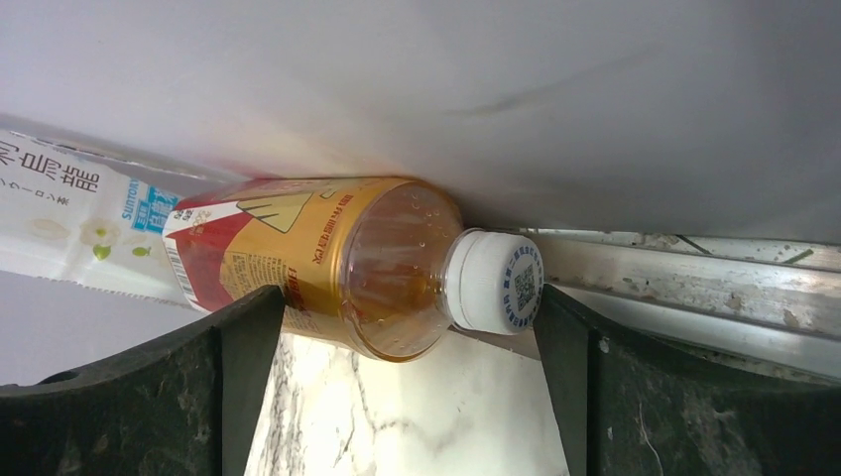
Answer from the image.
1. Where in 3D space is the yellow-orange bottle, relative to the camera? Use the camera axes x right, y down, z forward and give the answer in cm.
(-1.7, 0.4, 13.4)
